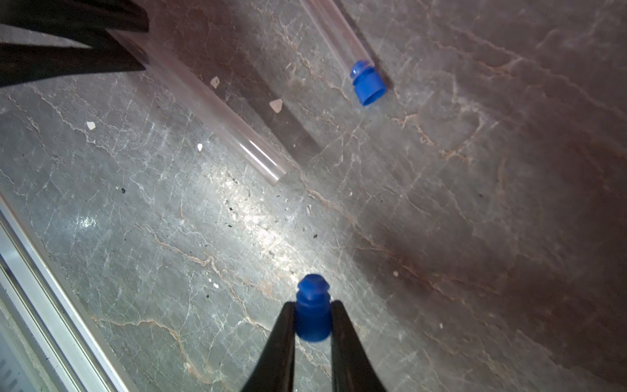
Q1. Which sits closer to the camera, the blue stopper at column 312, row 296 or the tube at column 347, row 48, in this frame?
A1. blue stopper

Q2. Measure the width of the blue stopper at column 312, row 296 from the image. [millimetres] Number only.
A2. 14

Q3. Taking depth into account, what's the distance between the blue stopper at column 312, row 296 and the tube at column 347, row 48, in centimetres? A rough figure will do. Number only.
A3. 13

